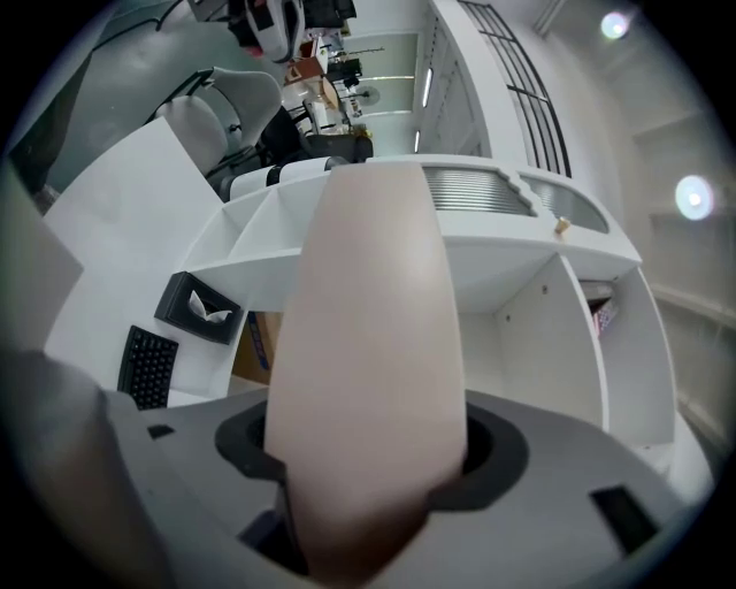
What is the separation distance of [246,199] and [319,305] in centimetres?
58.8

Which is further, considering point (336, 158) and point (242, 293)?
point (336, 158)

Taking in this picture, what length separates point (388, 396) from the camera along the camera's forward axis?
2.06 inches

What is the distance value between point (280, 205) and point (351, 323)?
0.502 metres

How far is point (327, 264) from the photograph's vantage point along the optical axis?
0.256ft

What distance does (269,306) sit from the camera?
17.32 inches

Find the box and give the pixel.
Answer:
(202,308)

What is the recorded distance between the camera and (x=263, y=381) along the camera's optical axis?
0.881 m

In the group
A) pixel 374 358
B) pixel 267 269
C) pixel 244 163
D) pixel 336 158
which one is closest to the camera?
pixel 374 358

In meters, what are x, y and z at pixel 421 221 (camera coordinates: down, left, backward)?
(-0.040, -0.029, -0.088)

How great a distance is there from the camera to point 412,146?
435.1 centimetres

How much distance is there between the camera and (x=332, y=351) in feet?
0.199

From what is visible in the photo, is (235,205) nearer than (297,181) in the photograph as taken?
No

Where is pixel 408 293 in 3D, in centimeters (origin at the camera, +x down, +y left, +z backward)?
(-0.1, -1.6, -7.0)

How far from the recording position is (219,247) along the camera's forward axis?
452mm

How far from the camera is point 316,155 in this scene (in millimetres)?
1364

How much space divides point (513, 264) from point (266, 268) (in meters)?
0.411
